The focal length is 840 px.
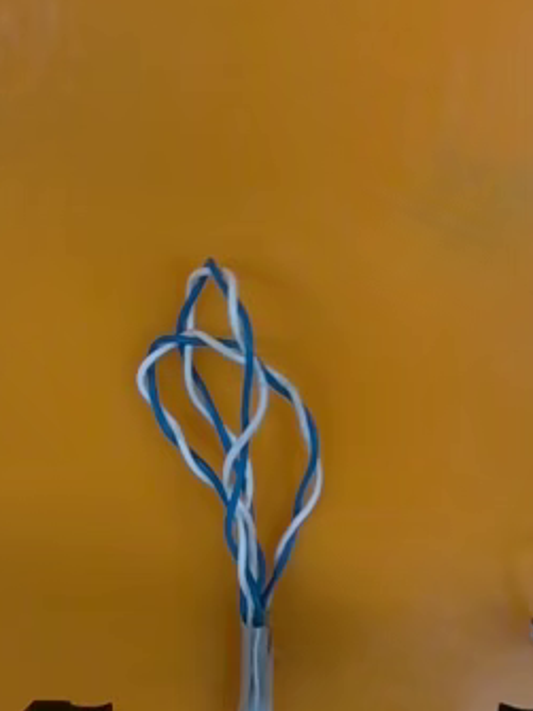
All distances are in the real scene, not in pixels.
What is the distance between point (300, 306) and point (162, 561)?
1.85 inches

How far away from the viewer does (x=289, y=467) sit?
132 millimetres

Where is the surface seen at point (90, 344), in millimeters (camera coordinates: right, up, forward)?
(-26, 2, 127)

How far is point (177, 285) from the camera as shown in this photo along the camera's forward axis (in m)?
0.125

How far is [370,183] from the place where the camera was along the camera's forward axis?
4.80 inches

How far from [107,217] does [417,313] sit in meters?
0.048

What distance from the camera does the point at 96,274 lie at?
125mm

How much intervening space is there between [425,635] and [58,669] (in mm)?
61

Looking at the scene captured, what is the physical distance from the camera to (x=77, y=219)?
0.402 ft

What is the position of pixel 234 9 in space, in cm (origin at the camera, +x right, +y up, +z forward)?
(-0.4, 4.8, 11.6)

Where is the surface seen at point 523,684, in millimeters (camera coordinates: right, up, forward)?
(44, -57, 144)

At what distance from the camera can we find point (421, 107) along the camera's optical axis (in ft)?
0.391

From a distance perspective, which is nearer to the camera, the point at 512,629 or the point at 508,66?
the point at 508,66

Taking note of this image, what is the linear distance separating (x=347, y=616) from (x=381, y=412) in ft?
0.117

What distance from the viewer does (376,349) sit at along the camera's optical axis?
12.8cm

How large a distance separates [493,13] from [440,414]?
0.060m

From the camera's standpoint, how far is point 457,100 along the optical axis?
0.119 metres

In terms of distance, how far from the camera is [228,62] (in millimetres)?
117

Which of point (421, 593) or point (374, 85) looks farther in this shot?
point (421, 593)

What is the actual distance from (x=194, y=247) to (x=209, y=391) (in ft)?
0.072
